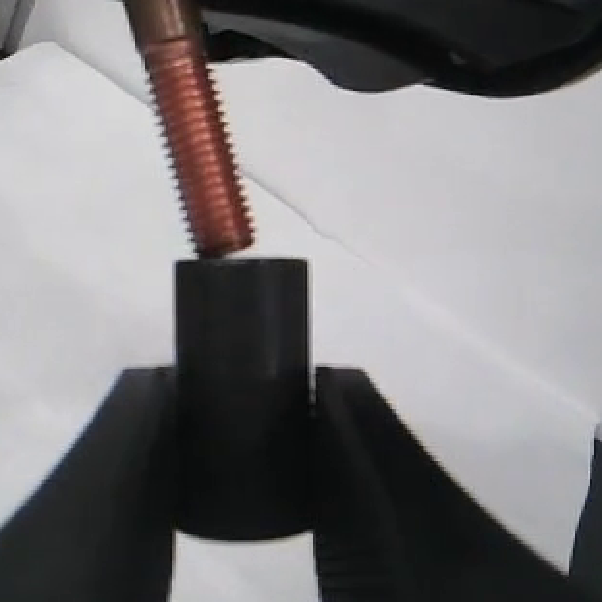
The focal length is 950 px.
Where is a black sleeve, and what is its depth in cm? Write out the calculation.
Pixel: (244, 400)
Edge pixels: (244, 259), (244, 541)
Size in the image = 541 − 259 = 282 px
Actual size ≈ 3.2 cm
Depth = focal length × actual size / size in the image = 950 × 3.2 / 282 = 10.8 cm
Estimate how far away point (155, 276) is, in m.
0.683
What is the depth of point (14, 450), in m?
0.504
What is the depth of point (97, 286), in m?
0.646
